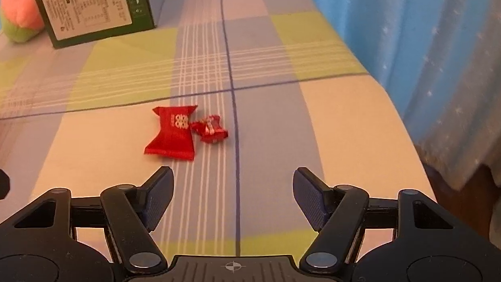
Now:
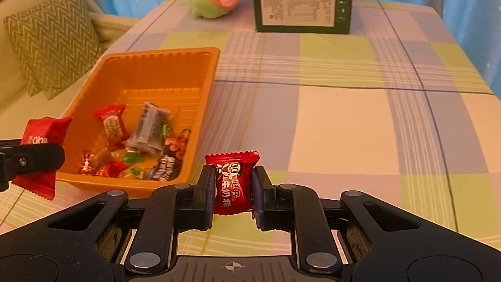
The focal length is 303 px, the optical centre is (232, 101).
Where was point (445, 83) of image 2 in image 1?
[276, 71]
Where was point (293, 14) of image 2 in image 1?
[83, 20]
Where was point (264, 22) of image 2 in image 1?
[57, 37]
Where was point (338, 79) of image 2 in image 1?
[110, 96]
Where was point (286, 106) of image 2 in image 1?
[40, 144]
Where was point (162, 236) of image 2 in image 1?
on the gripper
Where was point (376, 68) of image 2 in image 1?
[168, 69]
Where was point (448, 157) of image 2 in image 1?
[248, 204]
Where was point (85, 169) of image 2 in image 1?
out of view
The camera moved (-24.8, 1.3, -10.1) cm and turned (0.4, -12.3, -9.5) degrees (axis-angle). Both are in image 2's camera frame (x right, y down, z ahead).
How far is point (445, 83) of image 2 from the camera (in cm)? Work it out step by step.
Match in image 1: (276, 71)
Lens distortion: too large to triangulate
Estimated depth ≈ 44.2 cm
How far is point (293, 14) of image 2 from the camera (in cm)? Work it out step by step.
Match in image 1: (83, 20)
Lens distortion: too large to triangulate
Estimated depth ≈ 59.5 cm
